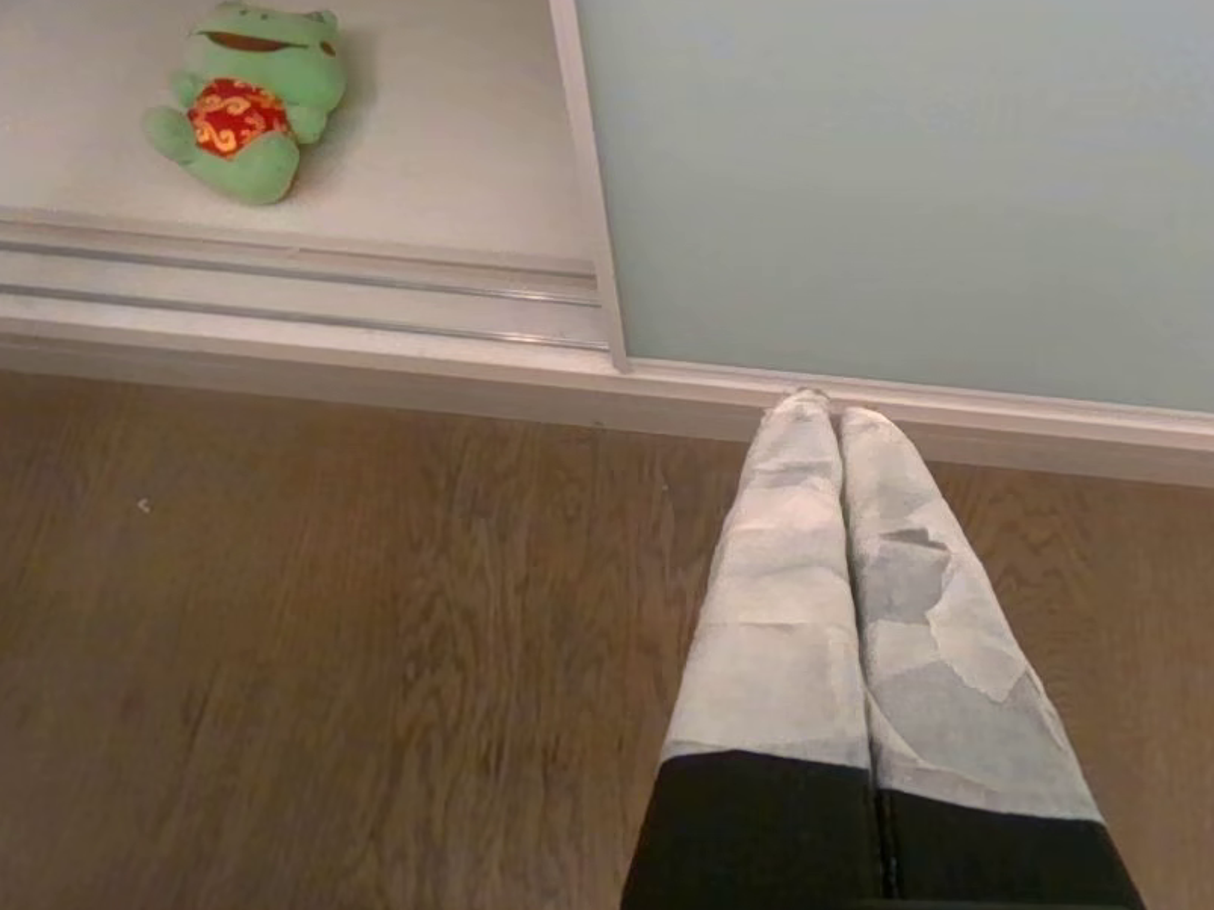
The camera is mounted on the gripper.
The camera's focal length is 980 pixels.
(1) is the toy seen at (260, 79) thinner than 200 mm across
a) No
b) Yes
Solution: b)
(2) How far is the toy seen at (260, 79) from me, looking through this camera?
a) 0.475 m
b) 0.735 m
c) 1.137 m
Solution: b)
